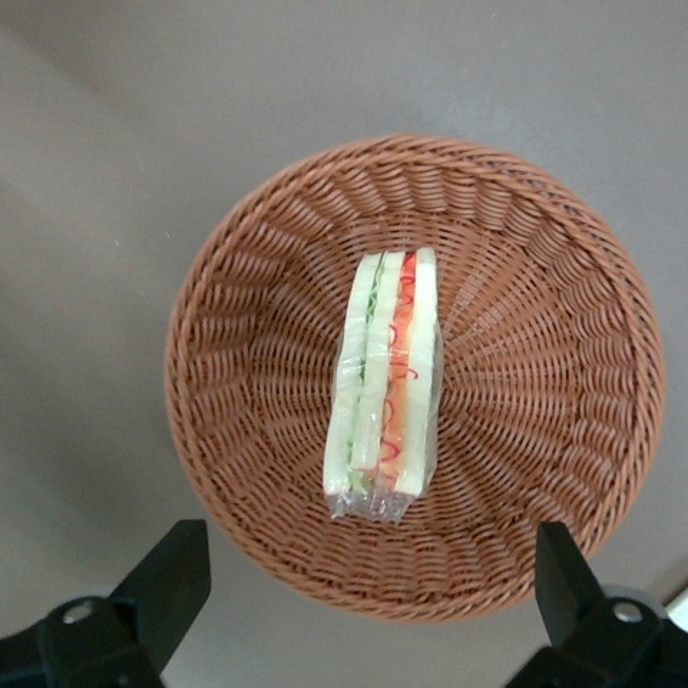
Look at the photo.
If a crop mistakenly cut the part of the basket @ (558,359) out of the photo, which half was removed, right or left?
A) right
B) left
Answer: A) right
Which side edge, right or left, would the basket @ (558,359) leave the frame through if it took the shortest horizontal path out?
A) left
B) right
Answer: B) right
